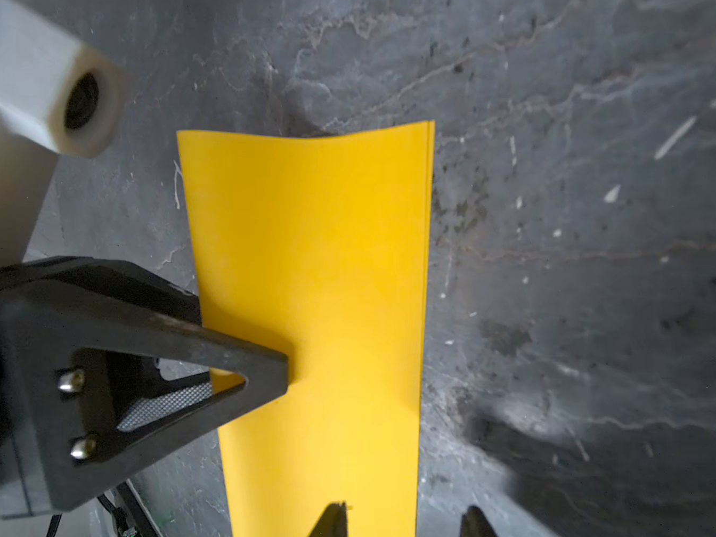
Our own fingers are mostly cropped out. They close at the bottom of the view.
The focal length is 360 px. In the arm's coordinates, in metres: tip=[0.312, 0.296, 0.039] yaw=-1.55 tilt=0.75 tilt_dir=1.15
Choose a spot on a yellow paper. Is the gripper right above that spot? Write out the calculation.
Yellow paper: pixel (309, 212)
Spot straight below the gripper: (452, 474)
Gap right in the image ~ -0.050 m
Gap up in the image ~ 0.078 m
Image right, in the arm's axes = (cos(yaw), sin(yaw)) = (cos(-1.55), sin(-1.55)) = (0.021, -1.000)
Image up, in the arm's axes = (-sin(yaw), cos(yaw)) = (1.000, 0.021)
Move = gap right * image right + gap up * image up = -0.050 * (0.021, -1.000) + 0.078 * (1.000, 0.021) = (0.077, 0.052) m
Goal = tip + move = (0.312, 0.296) + (0.077, 0.052) = (0.389, 0.348) m
Length of the move = sqrt(0.077**2 + 0.052**2) = 0.093 m
Lined up (within 0.02 m)? 0.093 >= 0.02, so no
